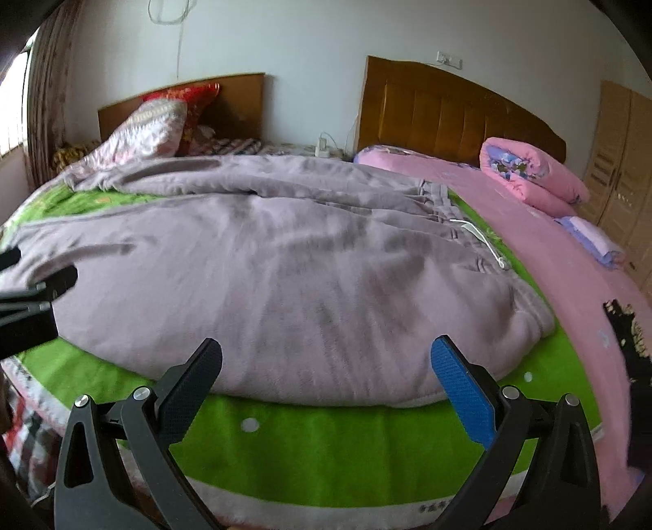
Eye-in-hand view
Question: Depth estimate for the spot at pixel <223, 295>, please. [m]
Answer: approx. 0.190 m

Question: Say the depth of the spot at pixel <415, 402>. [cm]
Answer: approx. 13.8 cm

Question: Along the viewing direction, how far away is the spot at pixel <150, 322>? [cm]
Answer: approx. 15.9 cm

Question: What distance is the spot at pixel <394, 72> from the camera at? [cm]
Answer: approx. 109.3 cm

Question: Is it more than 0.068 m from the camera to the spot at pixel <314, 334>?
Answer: yep

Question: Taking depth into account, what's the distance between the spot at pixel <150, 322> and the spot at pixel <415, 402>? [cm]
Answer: approx. 20.0 cm

